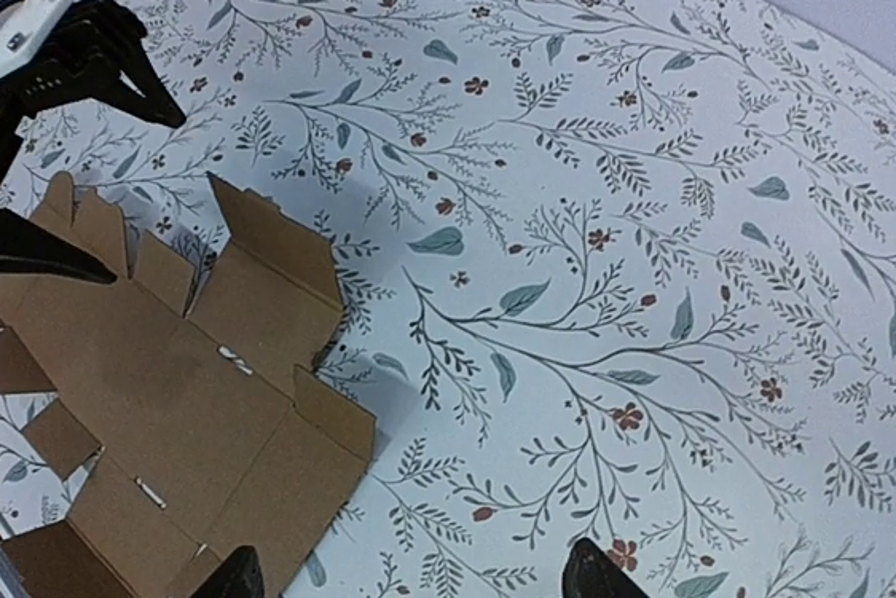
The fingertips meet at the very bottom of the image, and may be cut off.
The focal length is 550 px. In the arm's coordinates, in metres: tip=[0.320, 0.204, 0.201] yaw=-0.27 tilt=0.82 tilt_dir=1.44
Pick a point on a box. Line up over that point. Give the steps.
Box: at (220, 447)
Going straight down, the gripper lands at: (466, 521)
Gap right in the image ~ -0.146 m
Gap up in the image ~ 0.043 m
Image right, in the arm's axes = (cos(yaw), sin(yaw)) = (cos(-0.27), sin(-0.27)) = (0.964, -0.267)
Image up, in the arm's axes = (-sin(yaw), cos(yaw)) = (0.267, 0.964)
Move = gap right * image right + gap up * image up = -0.146 * (0.964, -0.267) + 0.043 * (0.267, 0.964) = (-0.129, 0.080) m
Target = tip + move = (0.320, 0.204) + (-0.129, 0.080) = (0.191, 0.284) m
Distance to move = sqrt((-0.129)**2 + 0.080**2) = 0.152 m
Lined up to begin with (within 0.02 m)? 0.152 >= 0.02, so no
